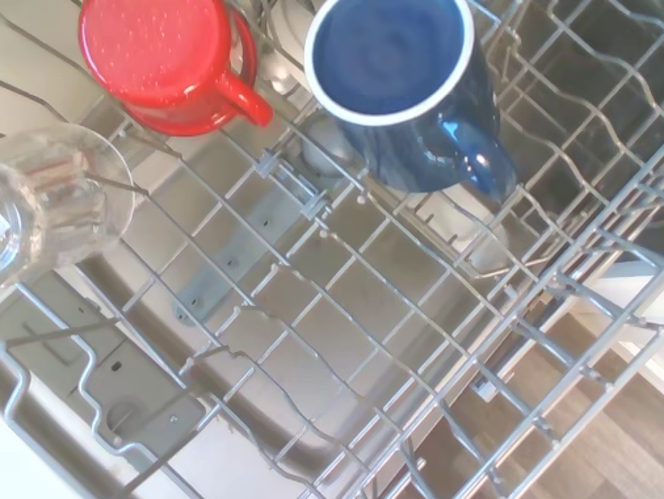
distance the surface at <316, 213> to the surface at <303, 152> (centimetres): 5
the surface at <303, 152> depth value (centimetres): 50
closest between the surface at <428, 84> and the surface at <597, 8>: surface at <428, 84>
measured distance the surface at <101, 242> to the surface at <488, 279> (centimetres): 44
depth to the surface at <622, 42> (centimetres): 50
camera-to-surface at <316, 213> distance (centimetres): 47
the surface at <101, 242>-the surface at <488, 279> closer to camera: surface at <101, 242>
